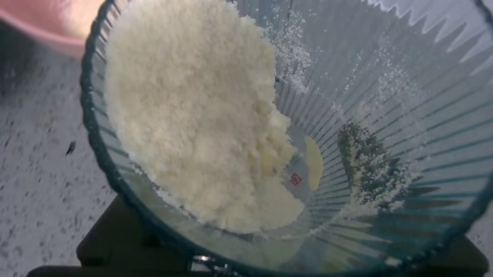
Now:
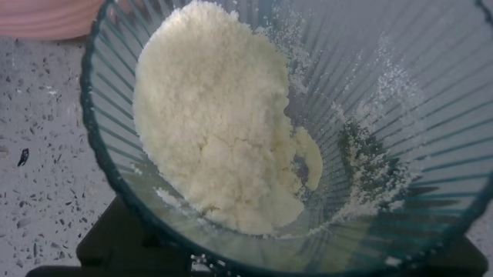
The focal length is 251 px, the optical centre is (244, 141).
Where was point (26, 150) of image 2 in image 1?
[73, 142]
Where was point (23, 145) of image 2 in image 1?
[71, 138]
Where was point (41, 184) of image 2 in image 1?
[83, 170]
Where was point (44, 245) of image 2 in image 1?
[83, 218]
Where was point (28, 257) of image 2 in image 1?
[70, 225]
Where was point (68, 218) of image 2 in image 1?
[103, 198]
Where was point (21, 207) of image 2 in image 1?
[67, 186]
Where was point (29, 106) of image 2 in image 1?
[78, 108]
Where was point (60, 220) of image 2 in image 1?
[96, 199]
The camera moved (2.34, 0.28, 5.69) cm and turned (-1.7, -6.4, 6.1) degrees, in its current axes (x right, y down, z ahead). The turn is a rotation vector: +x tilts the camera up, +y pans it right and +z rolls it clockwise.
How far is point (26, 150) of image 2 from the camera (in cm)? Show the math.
Same point in image 1: (73, 142)
Lens distortion: small
Corrected for the turn = (73, 142) rotated by (1.7, 6.4, -6.1) degrees = (112, 150)
Disparity in x = 112 - 26 = 86 px
Pixels from centre = 112 - 244 = -132 px
Depth = (focal length × move right - pixels from centre × move ahead) / disparity = (251 × 2.34 - (-132) × 5.69) / 86 = (587.34 - (-751.08)) / 86 = 1338.42 / 86 = 15.6 cm
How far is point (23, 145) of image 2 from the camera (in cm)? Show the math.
Same point in image 1: (71, 138)
Lens distortion: small
Corrected for the turn = (71, 138) rotated by (1.7, 6.4, -6.1) degrees = (110, 147)
Disparity in x = 110 - 23 = 87 px
Pixels from centre = 110 - 244 = -134 px
Depth = (focal length × move right - pixels from centre × move ahead) / disparity = (251 × 2.34 - (-134) × 5.69) / 87 = (587.34 - (-762.46)) / 87 = 1349.8 / 87 = 15.5 cm
